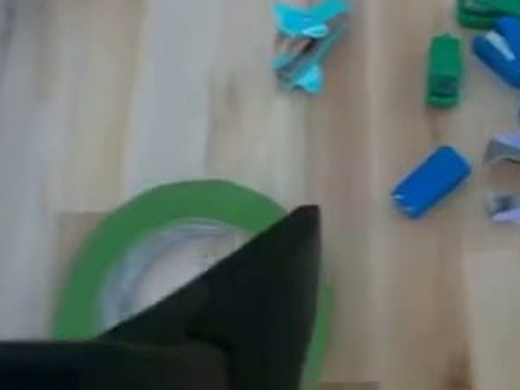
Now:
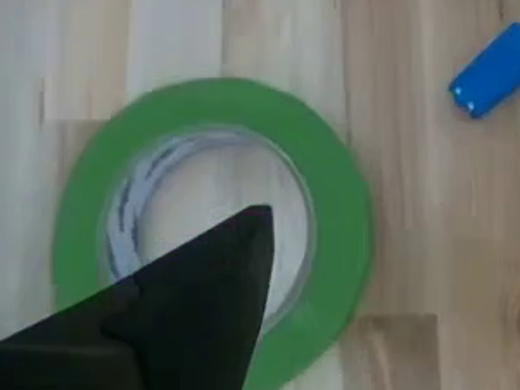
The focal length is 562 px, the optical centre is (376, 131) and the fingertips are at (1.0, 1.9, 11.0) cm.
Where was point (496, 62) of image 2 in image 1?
[429, 175]
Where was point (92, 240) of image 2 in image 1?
[89, 317]
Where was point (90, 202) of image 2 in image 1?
[88, 285]
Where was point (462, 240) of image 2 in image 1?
[400, 319]
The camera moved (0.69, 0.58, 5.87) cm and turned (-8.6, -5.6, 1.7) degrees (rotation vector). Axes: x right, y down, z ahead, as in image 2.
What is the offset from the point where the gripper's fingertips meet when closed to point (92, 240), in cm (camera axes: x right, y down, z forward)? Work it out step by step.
Match in image 1: (89, 317)
Lens distortion: small
With the camera's turn undone = (89, 317) rotated by (8.6, 5.6, -1.7) degrees = (168, 228)
Shift in x = 168 - 92 = 76 px
Pixels from centre = 168 - 376 = -208 px
Depth = (focal length · move right - pixels from centre · move ahead) / shift = (562 · 0.69 - (-208) · 5.87) / 76 = (387.78 - (-1220.96)) / 76 = 1608.74 / 76 = 21.2 cm
Right of the camera = (x - centre x) · depth / focal length = (92 - 376) · 21.2 / 562 = -10.7 cm
Down from the camera = (y - centre y) · depth / focal length = (240 - 131) · 21.2 / 562 = 4.1 cm
From the fingertips = (right, down, depth) - fingertips = (-10.7, 4.1, 21.2) - (1.0, 1.9, 11.0) = (-11.7, 2.2, 10.2) cm
Between the fingers? no
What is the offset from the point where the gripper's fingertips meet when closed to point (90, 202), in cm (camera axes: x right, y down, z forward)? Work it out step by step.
Match in image 1: (88, 285)
Lens distortion: small
With the camera's turn undone = (88, 285) rotated by (8.6, 5.6, -1.7) degrees = (165, 200)
Shift in x = 165 - 90 = 75 px
Pixels from centre = 165 - 376 = -211 px
Depth = (focal length · move right - pixels from centre · move ahead) / shift = (562 · 0.69 - (-211) · 5.87) / 75 = (387.78 - (-1238.57)) / 75 = 1626.35 / 75 = 21.7 cm
Right of the camera = (x - centre x) · depth / focal length = (90 - 376) · 21.7 / 562 = -11.0 cm
Down from the camera = (y - centre y) · depth / focal length = (202 - 131) · 21.7 / 562 = 2.7 cm
From the fingertips = (right, down, depth) - fingertips = (-11.0, 2.7, 21.7) - (1.0, 1.9, 11.0) = (-12.0, 0.8, 10.7) cm
Between the fingers? no
